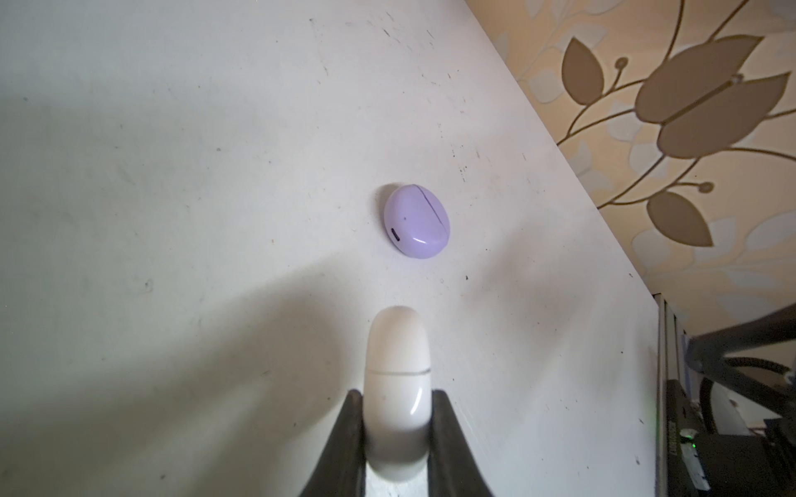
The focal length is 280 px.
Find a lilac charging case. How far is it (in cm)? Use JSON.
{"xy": [416, 216], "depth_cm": 17.5}
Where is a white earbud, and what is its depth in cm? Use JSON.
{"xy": [396, 392], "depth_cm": 7.5}
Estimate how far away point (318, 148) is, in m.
0.177
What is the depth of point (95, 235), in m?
0.101
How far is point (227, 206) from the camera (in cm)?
13.2
